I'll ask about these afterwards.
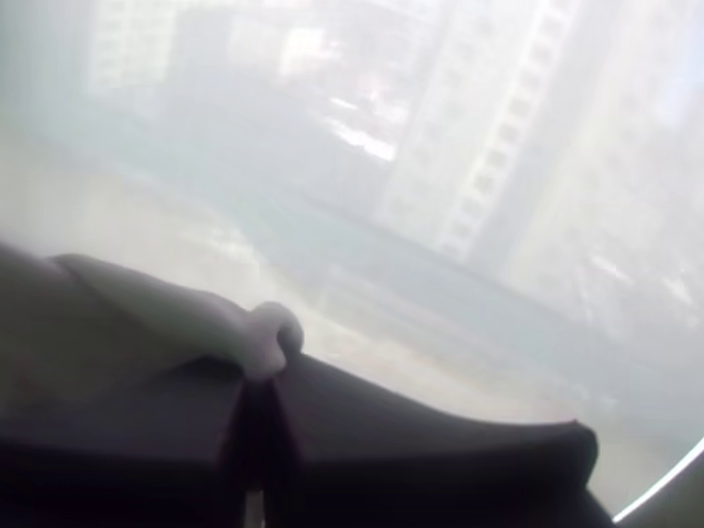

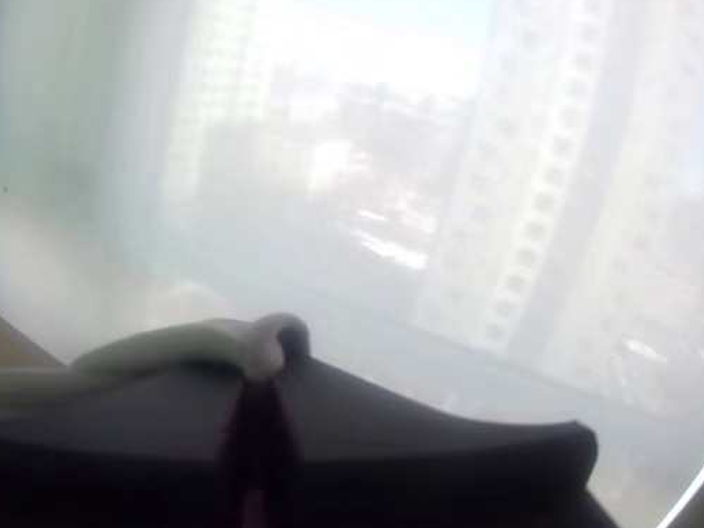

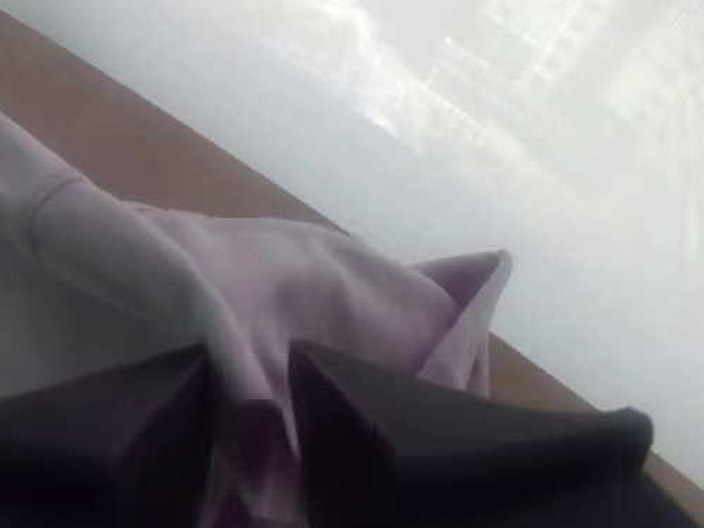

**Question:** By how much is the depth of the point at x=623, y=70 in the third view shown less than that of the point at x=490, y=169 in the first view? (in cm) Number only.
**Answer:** 25.6

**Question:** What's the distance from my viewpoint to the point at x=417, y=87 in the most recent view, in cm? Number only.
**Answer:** 40.3

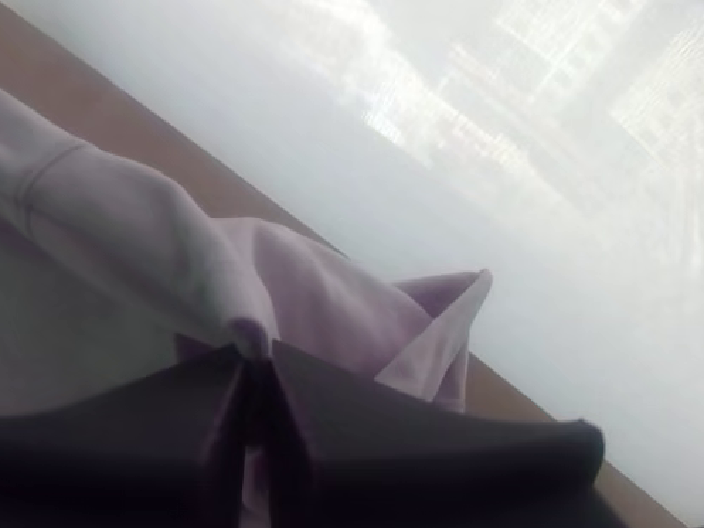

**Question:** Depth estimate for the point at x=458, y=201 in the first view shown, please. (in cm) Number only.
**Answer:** 58.1

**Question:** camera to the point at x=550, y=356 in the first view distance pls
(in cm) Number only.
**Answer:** 63.8

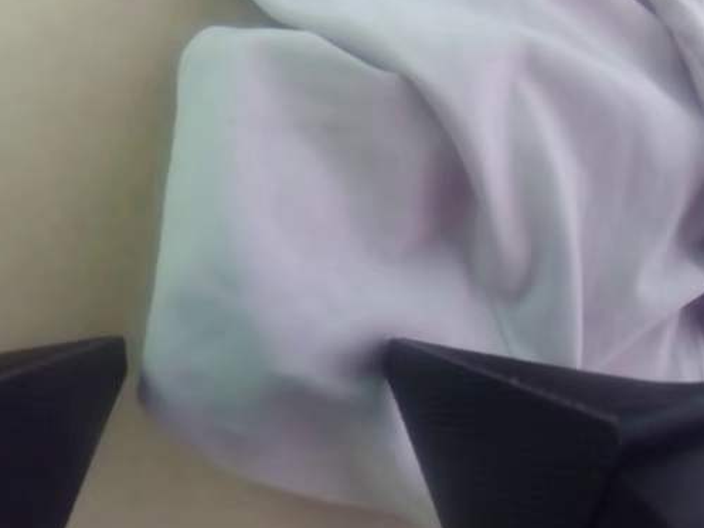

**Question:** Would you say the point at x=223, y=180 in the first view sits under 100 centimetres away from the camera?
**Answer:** yes

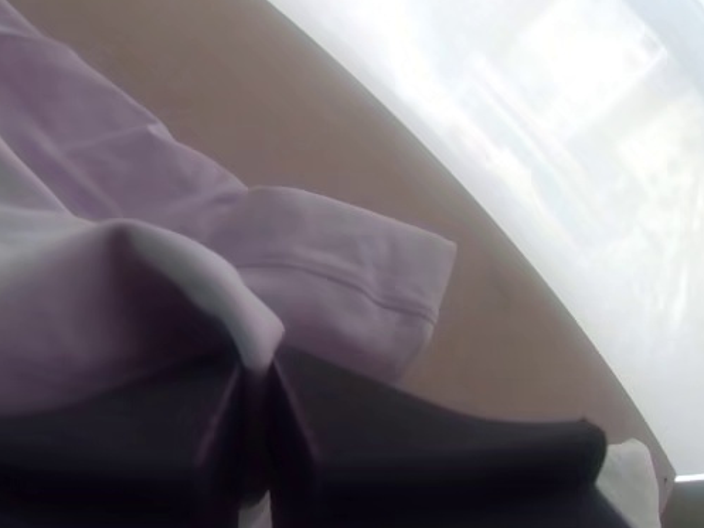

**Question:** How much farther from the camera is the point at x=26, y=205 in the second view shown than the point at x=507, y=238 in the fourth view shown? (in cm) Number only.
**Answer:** 54.7

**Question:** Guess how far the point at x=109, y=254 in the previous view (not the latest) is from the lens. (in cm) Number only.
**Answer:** 13.7

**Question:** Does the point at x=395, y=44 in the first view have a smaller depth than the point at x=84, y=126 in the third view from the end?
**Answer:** no

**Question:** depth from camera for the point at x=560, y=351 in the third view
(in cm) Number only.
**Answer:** 53.4

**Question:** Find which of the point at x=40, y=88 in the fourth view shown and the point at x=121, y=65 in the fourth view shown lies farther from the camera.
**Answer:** point at x=121, y=65 in the fourth view shown

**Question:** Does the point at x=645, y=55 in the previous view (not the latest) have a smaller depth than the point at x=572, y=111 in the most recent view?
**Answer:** yes

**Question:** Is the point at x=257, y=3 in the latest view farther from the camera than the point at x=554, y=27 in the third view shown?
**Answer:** yes

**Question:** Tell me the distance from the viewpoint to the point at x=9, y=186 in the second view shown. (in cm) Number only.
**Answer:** 101.2

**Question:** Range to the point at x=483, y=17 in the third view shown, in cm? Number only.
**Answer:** 32.5

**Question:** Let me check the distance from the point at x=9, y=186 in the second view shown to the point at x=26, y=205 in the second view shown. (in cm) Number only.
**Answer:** 9.2

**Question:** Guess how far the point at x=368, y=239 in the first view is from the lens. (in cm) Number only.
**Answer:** 64.0

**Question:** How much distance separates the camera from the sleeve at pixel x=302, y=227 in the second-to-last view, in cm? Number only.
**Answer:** 10.9

